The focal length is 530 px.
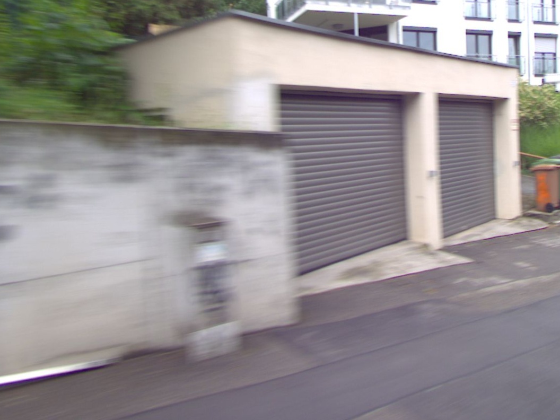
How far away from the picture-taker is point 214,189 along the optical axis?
13.5ft

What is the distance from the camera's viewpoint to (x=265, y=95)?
521cm

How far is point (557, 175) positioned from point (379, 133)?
4.92m

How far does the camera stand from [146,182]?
386 cm

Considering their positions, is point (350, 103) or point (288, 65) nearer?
point (288, 65)

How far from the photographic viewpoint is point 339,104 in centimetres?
646

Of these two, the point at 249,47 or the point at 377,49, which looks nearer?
the point at 249,47

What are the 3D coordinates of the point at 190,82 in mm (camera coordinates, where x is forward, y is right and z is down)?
(5577, -915, -1274)

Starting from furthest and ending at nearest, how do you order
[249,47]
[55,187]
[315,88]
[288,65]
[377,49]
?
1. [377,49]
2. [315,88]
3. [288,65]
4. [249,47]
5. [55,187]

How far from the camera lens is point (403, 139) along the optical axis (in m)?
7.45

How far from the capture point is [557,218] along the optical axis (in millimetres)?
9782

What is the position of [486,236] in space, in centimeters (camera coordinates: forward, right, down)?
(849, 344, 44)

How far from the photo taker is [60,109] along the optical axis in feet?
17.9

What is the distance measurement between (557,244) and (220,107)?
5.88m

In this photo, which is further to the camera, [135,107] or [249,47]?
[135,107]

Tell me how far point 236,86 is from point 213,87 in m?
0.35

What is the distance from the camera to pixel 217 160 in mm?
4103

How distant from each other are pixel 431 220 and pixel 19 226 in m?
5.57

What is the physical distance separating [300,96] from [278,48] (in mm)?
782

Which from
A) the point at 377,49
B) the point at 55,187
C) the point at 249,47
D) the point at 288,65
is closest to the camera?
the point at 55,187

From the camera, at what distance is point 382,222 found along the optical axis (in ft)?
23.5

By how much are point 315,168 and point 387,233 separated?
5.58 ft

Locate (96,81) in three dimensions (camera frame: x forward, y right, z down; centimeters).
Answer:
(649, -213, -146)
